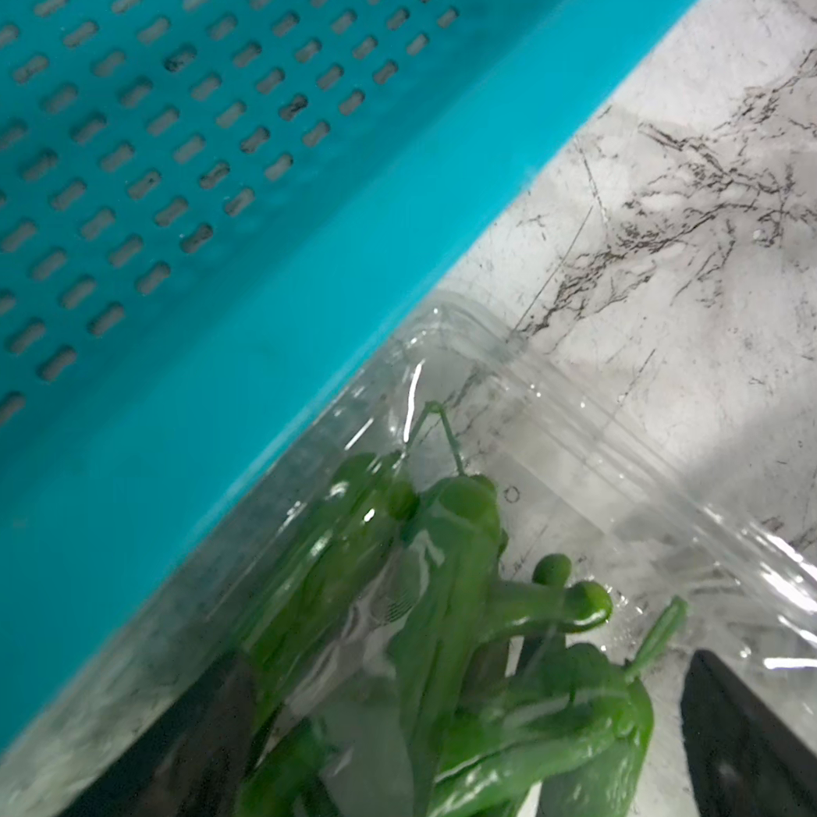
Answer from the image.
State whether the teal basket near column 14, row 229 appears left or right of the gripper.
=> left
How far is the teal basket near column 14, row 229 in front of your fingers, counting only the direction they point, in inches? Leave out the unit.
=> 2.5
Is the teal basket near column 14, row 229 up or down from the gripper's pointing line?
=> up
